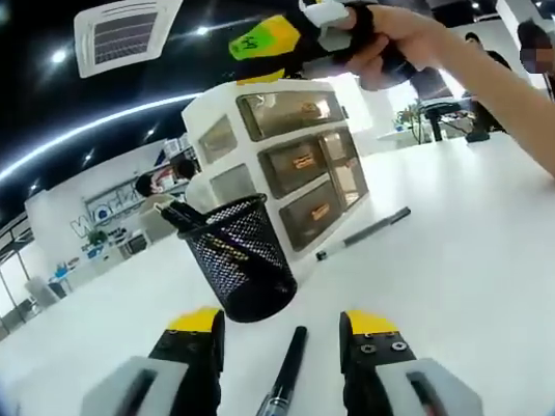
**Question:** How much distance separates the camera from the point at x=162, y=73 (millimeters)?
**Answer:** ~2386 millimeters.

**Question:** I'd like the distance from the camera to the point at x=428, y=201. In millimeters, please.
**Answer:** ~259 millimeters.

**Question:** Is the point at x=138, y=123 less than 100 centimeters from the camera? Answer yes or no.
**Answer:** No.

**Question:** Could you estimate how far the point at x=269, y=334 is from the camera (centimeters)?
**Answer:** ~15.8 centimeters.

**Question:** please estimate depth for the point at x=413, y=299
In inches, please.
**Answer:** ~5.0 inches.

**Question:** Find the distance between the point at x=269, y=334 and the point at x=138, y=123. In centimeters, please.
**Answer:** ~469.0 centimeters.

